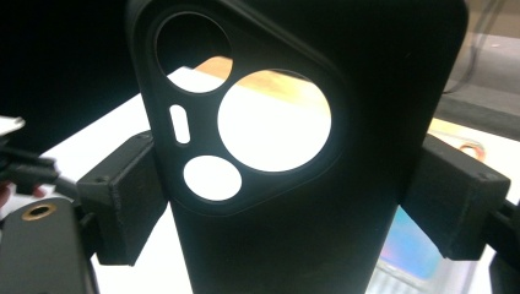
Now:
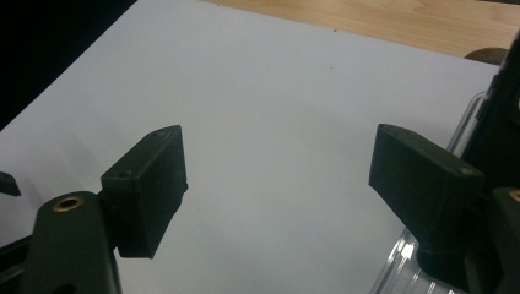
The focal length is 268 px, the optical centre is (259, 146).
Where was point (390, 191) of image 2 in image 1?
on the gripper
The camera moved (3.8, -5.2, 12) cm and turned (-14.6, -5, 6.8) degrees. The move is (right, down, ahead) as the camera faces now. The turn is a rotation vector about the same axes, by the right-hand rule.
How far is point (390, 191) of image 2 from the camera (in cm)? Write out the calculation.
Same point in image 1: it moves with the camera, so can't triangulate
Estimated depth ~ 9.4 cm
